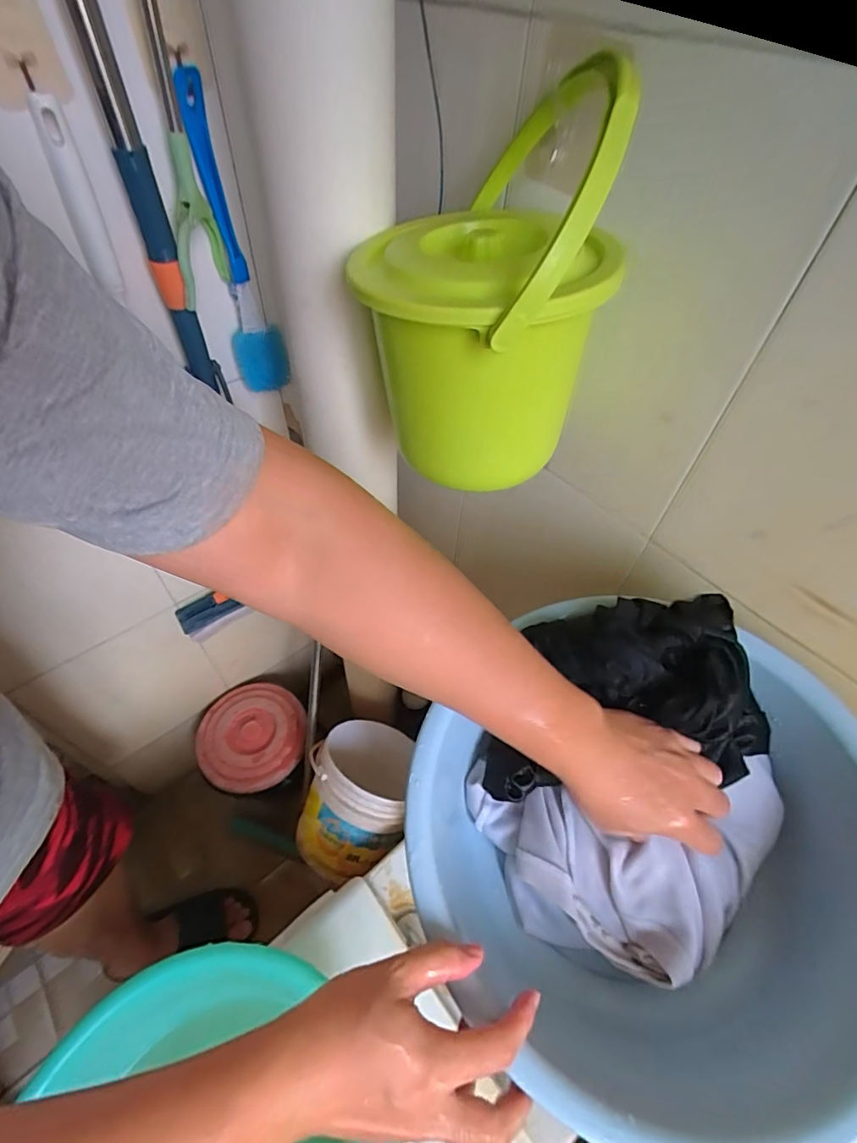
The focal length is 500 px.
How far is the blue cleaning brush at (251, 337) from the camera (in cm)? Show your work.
Edge pixels: (176, 56), (280, 391)
True span parallel to the image plane ≈ 37.8 cm
Apparent span = √((280 − 176)² + (391 − 56)²) = 351 px
Depth = focal length × true span ÷ apparent span = 500 × 37.8 ÷ 351 = 53.8 cm
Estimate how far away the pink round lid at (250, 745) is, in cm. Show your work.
Edge pixels: (249, 682), (249, 794)
True span parallel to the image plane ≈ 22.0 cm
Apparent span = 794 − 682 = 112 px
Depth = focal length × true span ÷ apparent span = 500 × 22.0 ÷ 112 = 98.2 cm
